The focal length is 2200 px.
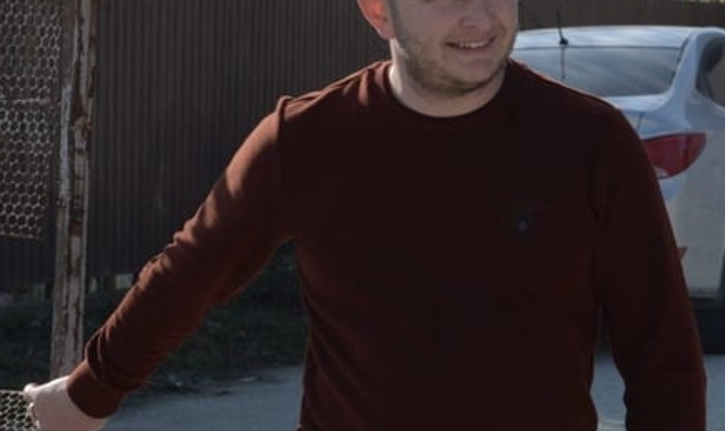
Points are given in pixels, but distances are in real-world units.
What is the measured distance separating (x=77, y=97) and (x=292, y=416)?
17.7 feet

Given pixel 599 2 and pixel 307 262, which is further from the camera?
pixel 599 2

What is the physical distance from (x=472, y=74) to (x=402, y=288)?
1.11 feet

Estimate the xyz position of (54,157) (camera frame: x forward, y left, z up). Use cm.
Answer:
(556, 77, 15)

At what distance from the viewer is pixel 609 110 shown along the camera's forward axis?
340 centimetres

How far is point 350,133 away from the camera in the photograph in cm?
339

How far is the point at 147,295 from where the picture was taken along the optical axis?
3.58 metres

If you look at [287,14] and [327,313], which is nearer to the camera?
[327,313]

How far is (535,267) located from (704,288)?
27.4ft

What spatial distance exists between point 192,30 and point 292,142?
36.0 ft

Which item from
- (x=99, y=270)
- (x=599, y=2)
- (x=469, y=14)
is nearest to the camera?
(x=469, y=14)

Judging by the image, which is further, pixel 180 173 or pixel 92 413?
pixel 180 173

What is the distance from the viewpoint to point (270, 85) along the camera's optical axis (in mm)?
15410

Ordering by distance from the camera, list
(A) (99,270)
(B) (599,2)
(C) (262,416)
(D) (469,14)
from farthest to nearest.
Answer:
(B) (599,2)
(A) (99,270)
(C) (262,416)
(D) (469,14)

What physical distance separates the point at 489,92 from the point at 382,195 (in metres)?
0.23

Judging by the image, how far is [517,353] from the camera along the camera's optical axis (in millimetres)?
3270

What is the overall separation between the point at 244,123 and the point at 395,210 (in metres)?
11.7

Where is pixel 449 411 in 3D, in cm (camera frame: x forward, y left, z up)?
(326, -13, -29)

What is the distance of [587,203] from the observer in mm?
3310

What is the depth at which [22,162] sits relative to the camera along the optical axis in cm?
610

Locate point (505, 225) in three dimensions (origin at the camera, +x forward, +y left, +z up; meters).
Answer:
(3.27, -0.21, -0.01)

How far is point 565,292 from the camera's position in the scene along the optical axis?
10.8ft

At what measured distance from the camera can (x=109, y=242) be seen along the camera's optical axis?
13463mm
